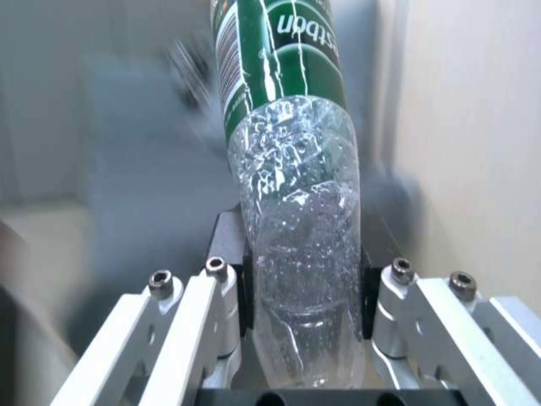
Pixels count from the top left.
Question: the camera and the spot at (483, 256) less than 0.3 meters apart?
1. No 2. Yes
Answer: 1

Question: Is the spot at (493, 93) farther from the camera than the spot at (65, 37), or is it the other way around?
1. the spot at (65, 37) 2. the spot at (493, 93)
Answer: 1

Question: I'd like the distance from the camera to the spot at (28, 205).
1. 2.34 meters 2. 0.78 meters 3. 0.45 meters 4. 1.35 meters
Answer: 4

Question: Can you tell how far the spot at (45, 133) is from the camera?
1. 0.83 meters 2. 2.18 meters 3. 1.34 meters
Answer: 3

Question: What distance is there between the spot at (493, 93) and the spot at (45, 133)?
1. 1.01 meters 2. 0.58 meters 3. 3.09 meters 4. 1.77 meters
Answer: 4

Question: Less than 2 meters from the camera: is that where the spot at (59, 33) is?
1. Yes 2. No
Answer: 1

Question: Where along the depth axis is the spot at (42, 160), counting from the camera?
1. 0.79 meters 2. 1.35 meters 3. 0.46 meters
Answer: 2

